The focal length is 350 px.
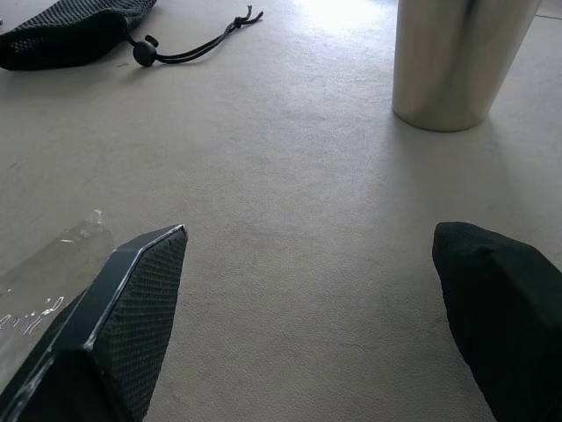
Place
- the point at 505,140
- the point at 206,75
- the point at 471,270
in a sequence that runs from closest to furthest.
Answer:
1. the point at 471,270
2. the point at 505,140
3. the point at 206,75

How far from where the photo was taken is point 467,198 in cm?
13.1

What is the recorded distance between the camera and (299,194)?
0.456 feet

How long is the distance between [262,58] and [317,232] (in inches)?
5.87

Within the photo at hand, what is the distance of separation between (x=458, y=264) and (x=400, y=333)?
0.029m

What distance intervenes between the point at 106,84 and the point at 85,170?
91 mm

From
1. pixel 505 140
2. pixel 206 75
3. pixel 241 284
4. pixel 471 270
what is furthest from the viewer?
pixel 206 75

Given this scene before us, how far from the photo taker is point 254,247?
123mm

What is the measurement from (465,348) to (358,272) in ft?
0.133

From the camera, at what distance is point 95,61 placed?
0.843ft

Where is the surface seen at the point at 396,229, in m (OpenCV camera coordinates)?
(0.042, 0.006, 0.124)

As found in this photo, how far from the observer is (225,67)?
0.223 metres

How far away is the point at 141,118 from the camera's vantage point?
192 millimetres

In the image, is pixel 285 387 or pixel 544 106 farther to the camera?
pixel 544 106

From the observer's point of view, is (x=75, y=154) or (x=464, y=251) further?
(x=75, y=154)

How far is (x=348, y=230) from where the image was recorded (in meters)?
0.125

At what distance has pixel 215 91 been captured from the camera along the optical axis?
202mm

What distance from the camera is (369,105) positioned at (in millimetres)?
178

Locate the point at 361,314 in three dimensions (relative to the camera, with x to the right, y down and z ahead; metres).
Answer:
(0.025, 0.031, 0.104)

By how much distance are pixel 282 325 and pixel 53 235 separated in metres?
0.100

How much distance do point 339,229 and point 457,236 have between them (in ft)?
0.154

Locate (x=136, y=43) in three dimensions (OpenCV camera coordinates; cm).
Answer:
(-9.8, -11.7, 23.8)

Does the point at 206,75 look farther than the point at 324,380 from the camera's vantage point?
Yes
